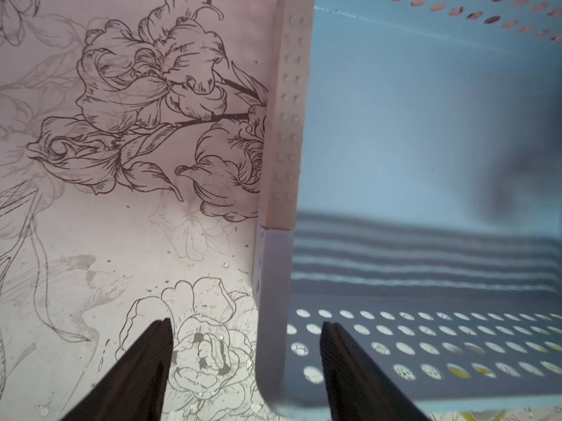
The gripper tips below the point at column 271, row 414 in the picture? No.
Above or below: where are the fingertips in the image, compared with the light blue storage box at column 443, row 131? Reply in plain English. In the image, the fingertips are below the light blue storage box at column 443, row 131.
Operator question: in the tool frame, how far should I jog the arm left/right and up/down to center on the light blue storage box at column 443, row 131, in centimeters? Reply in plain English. To line the gripper up with the light blue storage box at column 443, row 131 in its own frame, it should move 14.9cm to the right and 4.3cm up.
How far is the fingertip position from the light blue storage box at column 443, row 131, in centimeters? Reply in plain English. The light blue storage box lies roughly 20.0cm from the fingertips.
